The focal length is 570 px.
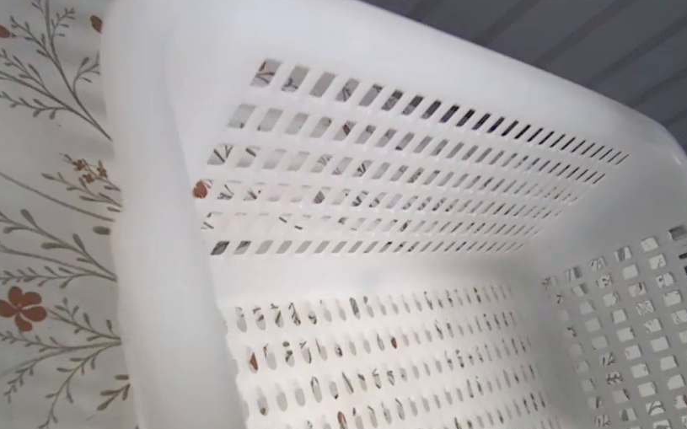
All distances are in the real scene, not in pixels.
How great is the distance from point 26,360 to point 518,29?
0.369 meters

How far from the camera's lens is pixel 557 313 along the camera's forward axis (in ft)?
1.200

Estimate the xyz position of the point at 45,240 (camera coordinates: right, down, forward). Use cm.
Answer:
(-10.3, 0.8, 18.5)

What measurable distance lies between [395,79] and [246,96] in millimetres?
53

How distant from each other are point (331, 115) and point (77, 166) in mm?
98

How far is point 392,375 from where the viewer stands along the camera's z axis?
0.270m

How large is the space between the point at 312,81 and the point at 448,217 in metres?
0.131

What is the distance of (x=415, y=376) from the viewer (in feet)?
0.925

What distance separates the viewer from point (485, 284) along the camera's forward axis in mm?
356

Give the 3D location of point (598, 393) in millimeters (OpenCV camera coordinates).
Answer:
(148, 101, 346)

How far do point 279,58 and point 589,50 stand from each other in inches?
13.90

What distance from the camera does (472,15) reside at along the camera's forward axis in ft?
1.321

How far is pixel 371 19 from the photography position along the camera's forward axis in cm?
17.8

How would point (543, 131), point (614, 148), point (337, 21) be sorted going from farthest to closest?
1. point (614, 148)
2. point (543, 131)
3. point (337, 21)

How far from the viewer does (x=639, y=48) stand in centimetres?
46.3

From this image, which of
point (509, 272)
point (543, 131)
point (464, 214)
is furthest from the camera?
point (509, 272)

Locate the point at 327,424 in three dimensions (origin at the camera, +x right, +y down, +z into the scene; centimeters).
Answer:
(-0.7, 8.3, 23.0)

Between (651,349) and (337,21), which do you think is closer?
(337,21)

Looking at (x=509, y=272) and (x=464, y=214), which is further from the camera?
(x=509, y=272)

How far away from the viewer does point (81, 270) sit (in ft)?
0.622

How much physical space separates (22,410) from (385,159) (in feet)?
0.489

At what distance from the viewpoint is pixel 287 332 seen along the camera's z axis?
23.6 cm

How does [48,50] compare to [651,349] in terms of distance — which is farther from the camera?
[651,349]
